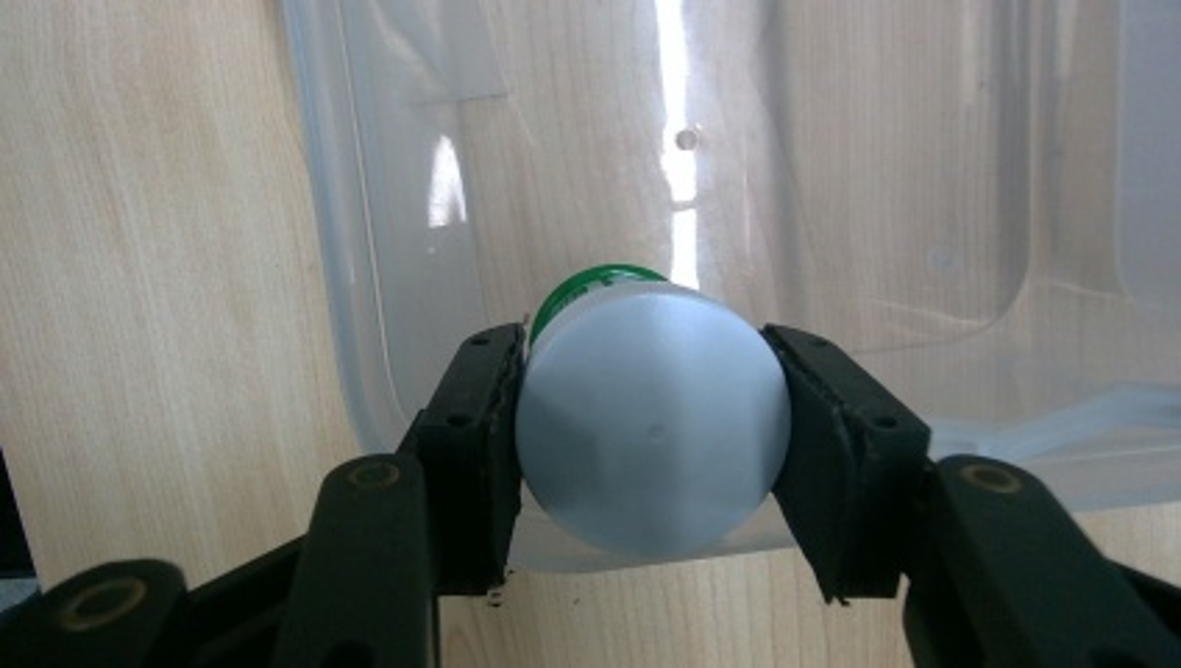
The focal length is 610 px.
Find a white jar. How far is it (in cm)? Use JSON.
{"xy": [650, 430], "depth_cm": 8.6}
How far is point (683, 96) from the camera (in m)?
0.182
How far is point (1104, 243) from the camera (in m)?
0.194
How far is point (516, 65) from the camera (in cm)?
17.9
